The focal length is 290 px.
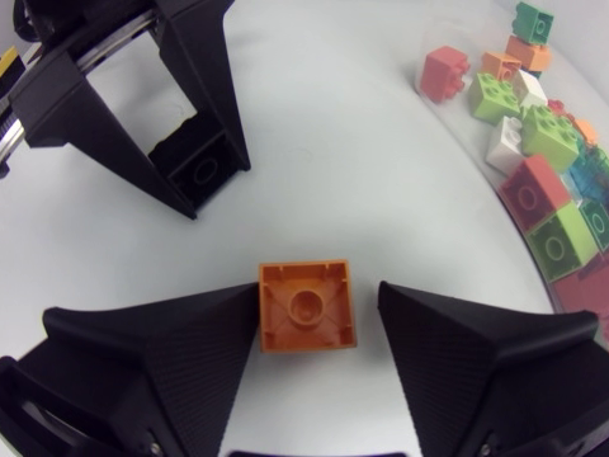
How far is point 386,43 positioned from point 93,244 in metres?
0.26

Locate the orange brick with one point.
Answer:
[306, 305]

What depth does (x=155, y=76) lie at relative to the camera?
0.613 feet

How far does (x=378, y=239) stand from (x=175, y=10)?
0.427ft

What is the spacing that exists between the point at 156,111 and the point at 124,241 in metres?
0.10

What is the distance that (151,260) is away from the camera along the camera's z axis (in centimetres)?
12.3

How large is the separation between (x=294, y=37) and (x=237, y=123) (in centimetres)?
15.1

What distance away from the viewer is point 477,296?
0.12m

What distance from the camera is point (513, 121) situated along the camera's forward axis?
0.10 meters

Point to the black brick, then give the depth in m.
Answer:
(201, 158), 0.114 m

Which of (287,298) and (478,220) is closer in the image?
(287,298)

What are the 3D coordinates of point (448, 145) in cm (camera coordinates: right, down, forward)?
(8.7, -5.0, 15.5)

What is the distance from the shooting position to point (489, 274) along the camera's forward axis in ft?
0.40

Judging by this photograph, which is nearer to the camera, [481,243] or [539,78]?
[539,78]

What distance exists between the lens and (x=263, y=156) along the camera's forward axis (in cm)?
14.9

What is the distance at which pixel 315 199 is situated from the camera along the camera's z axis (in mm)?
138

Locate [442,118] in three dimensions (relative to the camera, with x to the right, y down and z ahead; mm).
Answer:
(88, -70, 161)

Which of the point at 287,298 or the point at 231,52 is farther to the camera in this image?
the point at 231,52

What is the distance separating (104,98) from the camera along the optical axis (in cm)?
17.9
